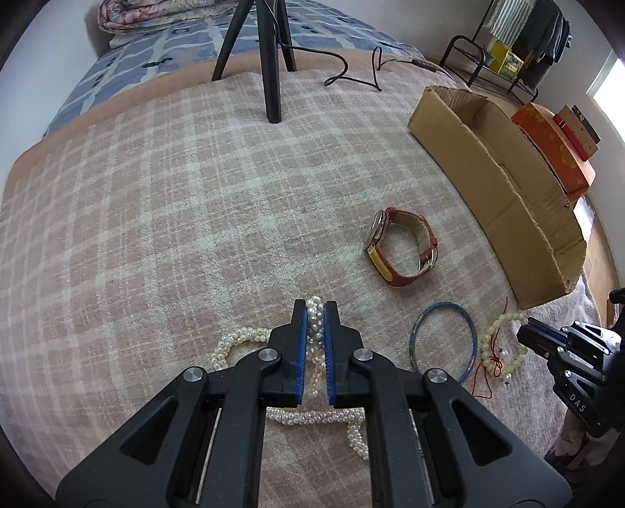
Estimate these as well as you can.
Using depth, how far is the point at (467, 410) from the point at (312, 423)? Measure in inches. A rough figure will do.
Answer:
4 in
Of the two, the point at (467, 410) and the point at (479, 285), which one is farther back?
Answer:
the point at (479, 285)
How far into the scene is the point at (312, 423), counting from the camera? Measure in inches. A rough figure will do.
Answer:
5 in
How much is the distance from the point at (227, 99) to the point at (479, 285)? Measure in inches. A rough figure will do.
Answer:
13 in
